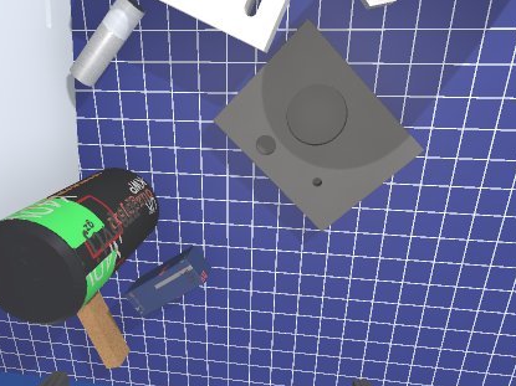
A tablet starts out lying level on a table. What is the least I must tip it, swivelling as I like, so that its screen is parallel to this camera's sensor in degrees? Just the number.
18

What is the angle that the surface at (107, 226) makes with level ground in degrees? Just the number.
90

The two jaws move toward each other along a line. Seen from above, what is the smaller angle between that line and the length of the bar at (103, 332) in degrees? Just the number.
70

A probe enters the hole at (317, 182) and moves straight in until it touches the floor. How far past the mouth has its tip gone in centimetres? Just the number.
0.8

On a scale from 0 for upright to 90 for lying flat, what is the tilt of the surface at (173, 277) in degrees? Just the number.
89

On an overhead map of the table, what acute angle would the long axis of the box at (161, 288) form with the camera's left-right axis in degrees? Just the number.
34

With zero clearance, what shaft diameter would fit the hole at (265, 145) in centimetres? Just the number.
1.5

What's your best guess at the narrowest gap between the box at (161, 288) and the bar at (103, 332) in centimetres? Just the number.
4.2

